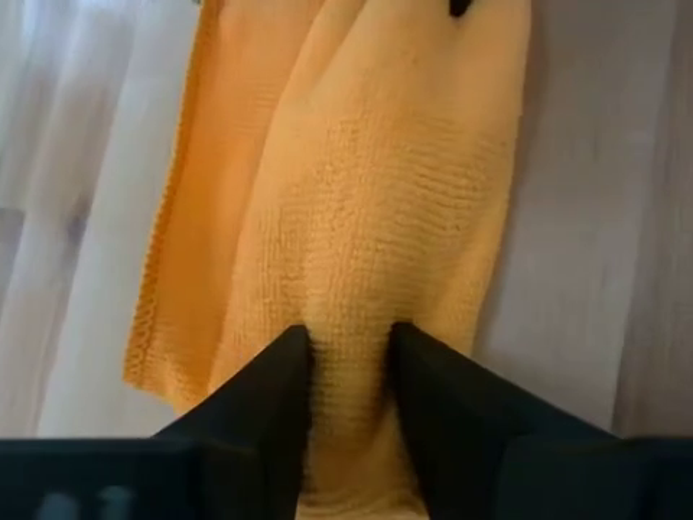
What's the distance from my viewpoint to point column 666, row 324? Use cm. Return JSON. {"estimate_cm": 9.5}
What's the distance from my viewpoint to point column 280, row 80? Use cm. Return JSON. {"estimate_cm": 13.8}
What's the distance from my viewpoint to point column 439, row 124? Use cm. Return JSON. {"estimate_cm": 10.5}
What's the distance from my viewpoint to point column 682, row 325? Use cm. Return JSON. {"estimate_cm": 9.4}
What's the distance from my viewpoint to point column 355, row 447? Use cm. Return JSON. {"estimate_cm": 9.8}
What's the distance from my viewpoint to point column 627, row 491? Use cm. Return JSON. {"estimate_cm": 4.0}
